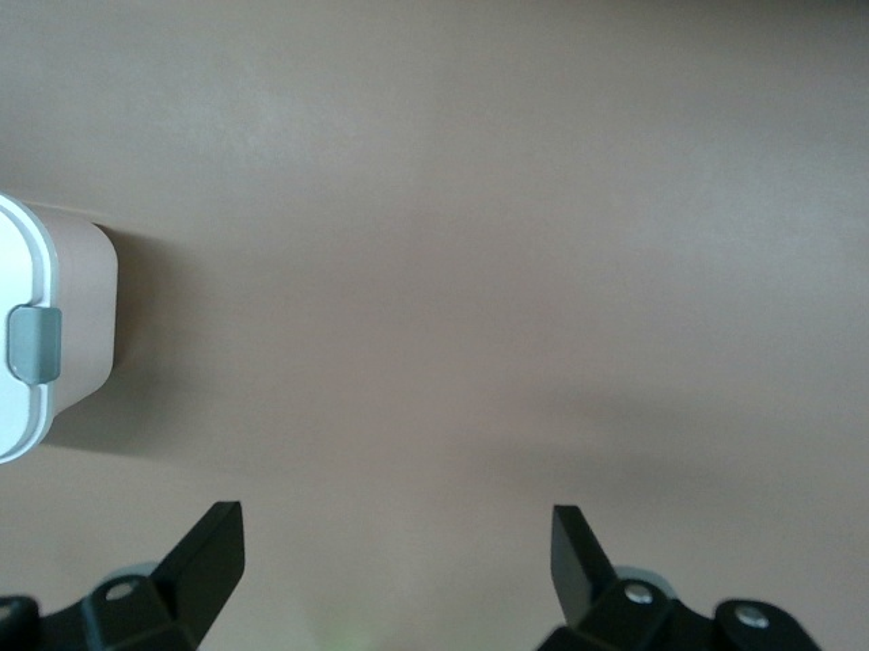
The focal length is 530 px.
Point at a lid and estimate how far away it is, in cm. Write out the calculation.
Position in the image: (29, 257)
Edges: (30, 212), (30, 448)
Apparent span = 448 - 212 = 236 px
True span ≈ 20.1 cm
Distance = focal length * true span / apparent span = 530 * 20.1 / 236 = 45.1 cm
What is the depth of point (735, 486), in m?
0.611
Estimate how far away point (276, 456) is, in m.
0.608
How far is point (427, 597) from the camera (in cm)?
63.7
